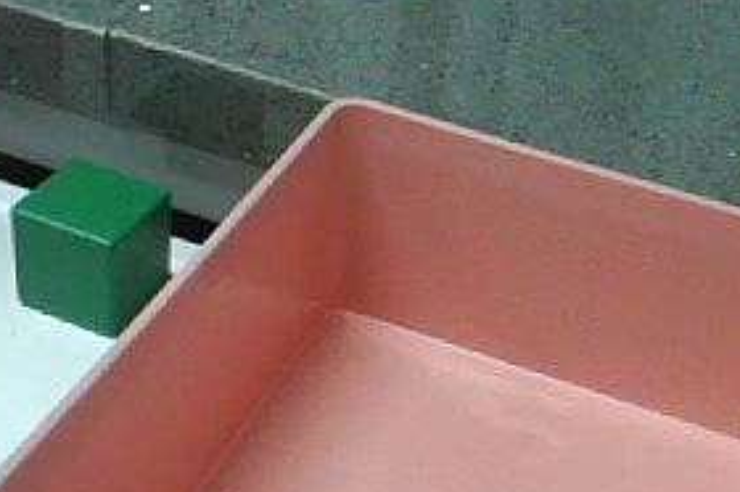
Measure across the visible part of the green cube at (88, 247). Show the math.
Actual size: about 6.5 cm
Edges: (64, 317), (115, 173)
Size in the image = sqrt((115 - 64)^2 + (317 - 173)^2) = 153 px
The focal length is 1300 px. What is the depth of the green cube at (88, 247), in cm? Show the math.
Depth = focal length * actual size / size in the image = 1300 * 6.5 / 153 = 55.2 cm
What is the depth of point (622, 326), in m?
0.531
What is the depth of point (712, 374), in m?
0.528
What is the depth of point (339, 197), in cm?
53.4
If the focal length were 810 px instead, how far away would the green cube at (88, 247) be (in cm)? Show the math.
Depth = focal length * actual size / size in the image = 810 * 6.5 / 153 = 34.4 cm
